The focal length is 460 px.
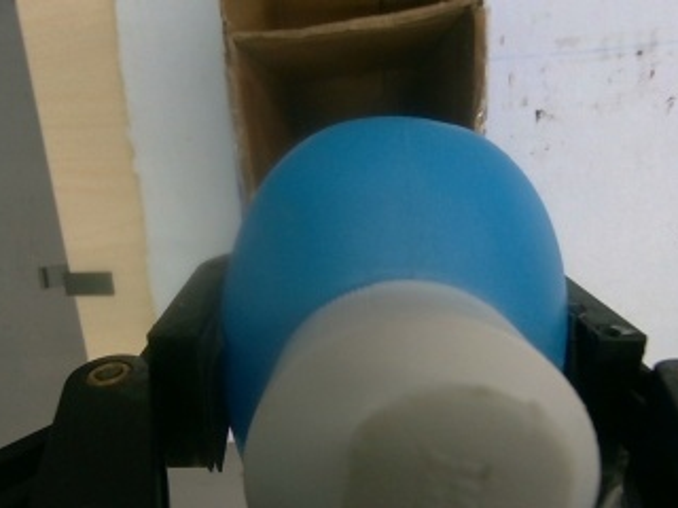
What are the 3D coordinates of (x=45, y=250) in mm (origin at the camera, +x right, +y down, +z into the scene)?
(-688, -7, 1049)

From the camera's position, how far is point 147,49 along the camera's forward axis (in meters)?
0.34

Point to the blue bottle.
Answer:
(395, 242)

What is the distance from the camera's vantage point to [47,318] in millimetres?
1086

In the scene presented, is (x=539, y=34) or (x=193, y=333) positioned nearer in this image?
(x=193, y=333)

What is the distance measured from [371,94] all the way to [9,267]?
1.10m

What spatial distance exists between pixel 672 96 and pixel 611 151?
0.174 feet

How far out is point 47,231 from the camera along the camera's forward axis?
103.9 cm

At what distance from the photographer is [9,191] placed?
1026mm

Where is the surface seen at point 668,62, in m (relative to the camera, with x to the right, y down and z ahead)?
(0.228, -0.133, 0.324)

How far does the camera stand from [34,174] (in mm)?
1016

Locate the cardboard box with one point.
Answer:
(352, 64)

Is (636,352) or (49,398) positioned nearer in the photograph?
(636,352)

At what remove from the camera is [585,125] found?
33.5 cm

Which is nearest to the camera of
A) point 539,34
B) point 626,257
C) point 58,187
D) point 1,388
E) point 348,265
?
point 348,265

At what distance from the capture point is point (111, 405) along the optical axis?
0.06m

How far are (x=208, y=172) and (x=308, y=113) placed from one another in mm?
92

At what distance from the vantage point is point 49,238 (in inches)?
41.03

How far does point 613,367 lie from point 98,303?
0.42 metres
